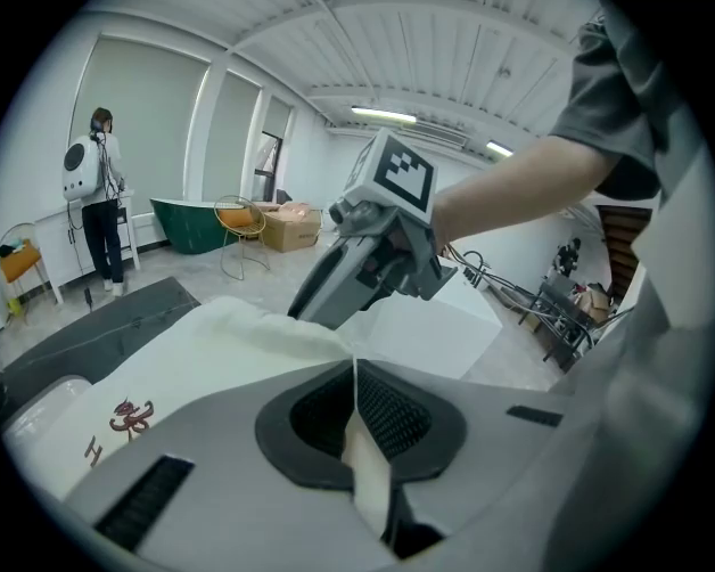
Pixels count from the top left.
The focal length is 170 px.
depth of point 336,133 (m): 3.35
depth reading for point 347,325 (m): 1.40
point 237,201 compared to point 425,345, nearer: point 425,345
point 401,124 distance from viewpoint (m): 2.58
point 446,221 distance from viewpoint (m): 0.19
